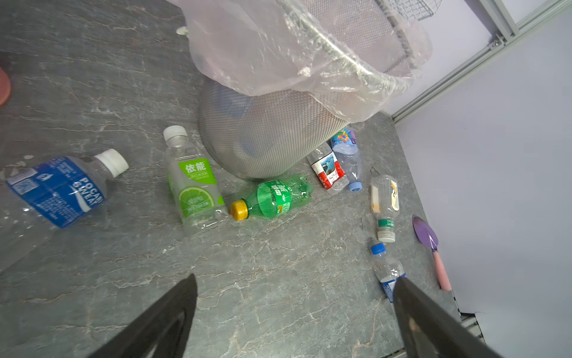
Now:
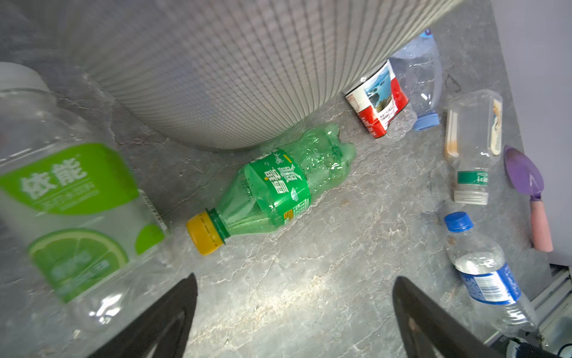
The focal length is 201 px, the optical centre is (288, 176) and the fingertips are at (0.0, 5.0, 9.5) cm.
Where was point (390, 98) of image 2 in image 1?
[334, 169]
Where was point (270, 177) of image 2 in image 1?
[273, 188]
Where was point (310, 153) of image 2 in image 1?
[292, 182]
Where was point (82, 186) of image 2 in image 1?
[203, 172]
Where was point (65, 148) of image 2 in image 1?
[201, 158]
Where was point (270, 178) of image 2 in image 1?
[274, 188]
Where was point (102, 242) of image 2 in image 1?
[207, 195]
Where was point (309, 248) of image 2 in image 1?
[286, 242]
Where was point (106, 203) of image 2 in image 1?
[209, 181]
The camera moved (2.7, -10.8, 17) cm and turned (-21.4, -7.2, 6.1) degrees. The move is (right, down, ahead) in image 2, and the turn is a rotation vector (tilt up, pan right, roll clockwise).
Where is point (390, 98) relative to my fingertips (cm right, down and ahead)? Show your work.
In image 1: (334, 169)
Lens distortion: small
With the camera's turn undone = (334, 169) rotated by (21.4, 7.2, -6.1) degrees = (362, 80)
Parallax in x = 362 − 390 = -28 px
Pixels from centre = 362 − 288 = 74 px
Depth = (focal length × move right − pixels from centre × move ahead) ÷ parallax = (201 × 2.7 − 74 × 17) ÷ (-28) = (542.7 − 1258) ÷ (-28) = -715.3 ÷ (-28) = 25.5 cm
Right of the camera ≈ 12.9 cm
Down from the camera ≈ -9.3 cm
From the fingertips = (right, down, depth) − fingertips = (12.9, -9.3, 25.5) − (0.0, 5.0, 9.5) = (12.9, -14.3, 16.0) cm
Between the fingers? no
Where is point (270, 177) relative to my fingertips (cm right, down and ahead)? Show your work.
In image 1: (273, 188)
Lens distortion: small
With the camera's turn undone = (273, 188) rotated by (21.4, 7.2, -6.1) degrees = (296, 111)
Parallax in y = 111 − 177 = -66 px
Pixels from centre = 111 − 176 = -65 px
Depth = (focal length × move down − pixels from centre × move ahead) ÷ parallax = (201 × (-10.8) − (-65) × 17) ÷ (-66) = (-2170.8 − (-1105)) ÷ (-66) = -1065.8 ÷ (-66) = 16.1 cm
Right of the camera = (x − centre x) × depth ÷ focal length = (270 − 288) × 16.1 ÷ 201 = -1.4 cm
Down from the camera = (y − centre y) × depth ÷ focal length = (177 − 176) × 16.1 ÷ 201 = 0.1 cm
From the fingertips = (right, down, depth) − fingertips = (-1.4, 0.1, 16.1) − (0.0, 5.0, 9.5) = (-1.4, -4.9, 6.6) cm
Between the fingers? no
